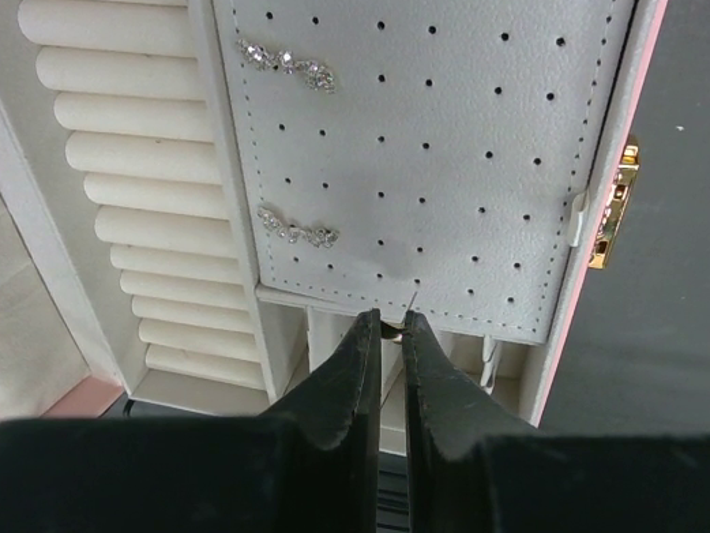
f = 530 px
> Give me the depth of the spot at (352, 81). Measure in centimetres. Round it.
about 13 cm
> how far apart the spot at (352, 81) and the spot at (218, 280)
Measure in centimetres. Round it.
about 10 cm
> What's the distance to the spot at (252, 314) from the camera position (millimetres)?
about 191 mm
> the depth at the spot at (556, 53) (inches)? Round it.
about 4 in
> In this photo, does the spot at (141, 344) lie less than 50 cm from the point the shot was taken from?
yes
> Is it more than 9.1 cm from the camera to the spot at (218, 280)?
yes
